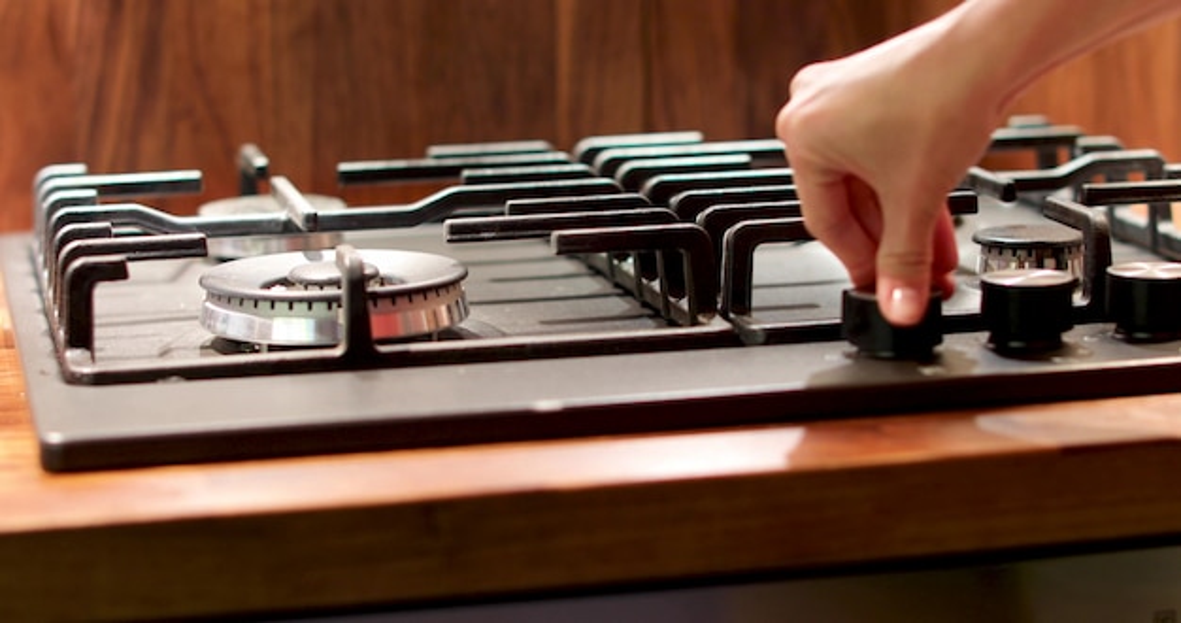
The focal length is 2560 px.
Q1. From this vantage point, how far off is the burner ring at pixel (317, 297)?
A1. 976 mm

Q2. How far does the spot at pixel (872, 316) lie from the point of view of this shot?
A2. 942 mm

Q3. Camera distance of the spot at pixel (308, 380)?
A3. 927 mm

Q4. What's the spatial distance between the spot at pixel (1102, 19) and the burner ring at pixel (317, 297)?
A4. 310 mm

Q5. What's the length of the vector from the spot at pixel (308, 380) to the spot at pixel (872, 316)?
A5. 208 mm

